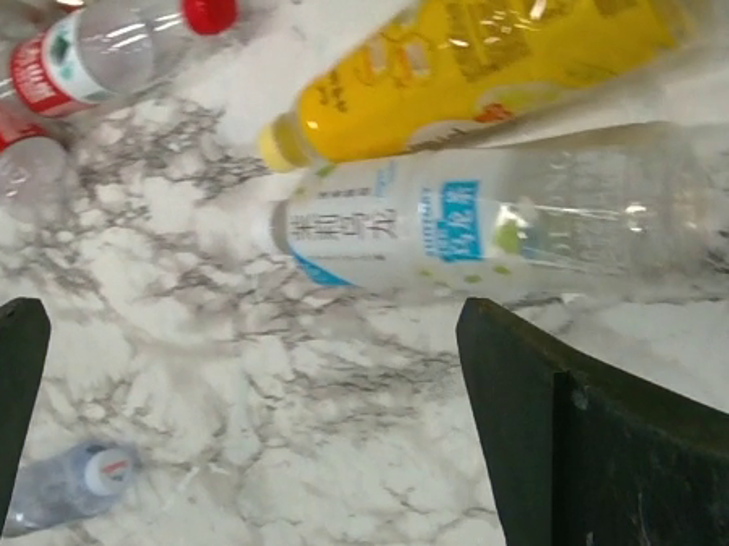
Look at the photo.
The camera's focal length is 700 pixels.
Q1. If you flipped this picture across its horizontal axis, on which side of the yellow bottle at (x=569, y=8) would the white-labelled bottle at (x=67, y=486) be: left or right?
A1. Left.

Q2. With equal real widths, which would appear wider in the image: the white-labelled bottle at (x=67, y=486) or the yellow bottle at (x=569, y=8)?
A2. The yellow bottle.

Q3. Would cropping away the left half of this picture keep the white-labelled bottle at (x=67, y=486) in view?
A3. No.

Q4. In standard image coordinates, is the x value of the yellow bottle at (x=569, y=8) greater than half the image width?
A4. Yes.

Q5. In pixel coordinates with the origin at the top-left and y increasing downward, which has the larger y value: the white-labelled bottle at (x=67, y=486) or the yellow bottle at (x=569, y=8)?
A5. The white-labelled bottle.

